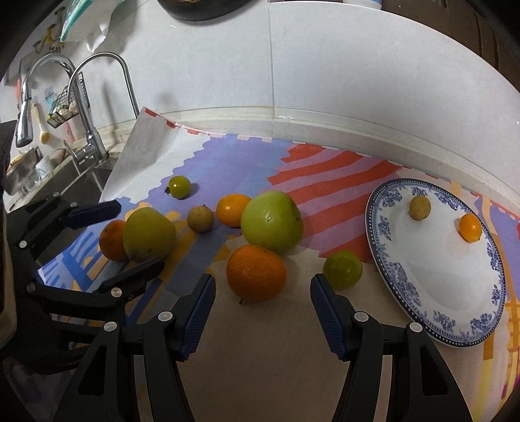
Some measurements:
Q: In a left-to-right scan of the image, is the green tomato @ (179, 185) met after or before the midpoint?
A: before
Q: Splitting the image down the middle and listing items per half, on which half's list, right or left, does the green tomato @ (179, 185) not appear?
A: right
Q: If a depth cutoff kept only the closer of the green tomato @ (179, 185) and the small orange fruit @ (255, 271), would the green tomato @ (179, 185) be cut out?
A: yes
